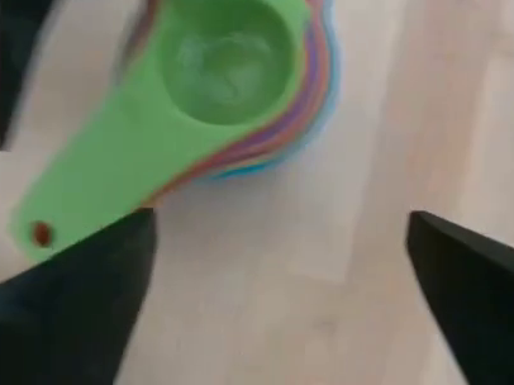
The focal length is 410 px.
In gripper coordinates, the vertical delta from the gripper's pointing axis to the measuring cups seen at (218,80) is 28 mm up.
Counting only the direction the gripper points, the measuring cups seen at (218,80) are ahead of the jaw tips by 61 mm.
Compared with the fingertips, the measuring cups seen at (218,80) sit off to the side by 21 mm left.
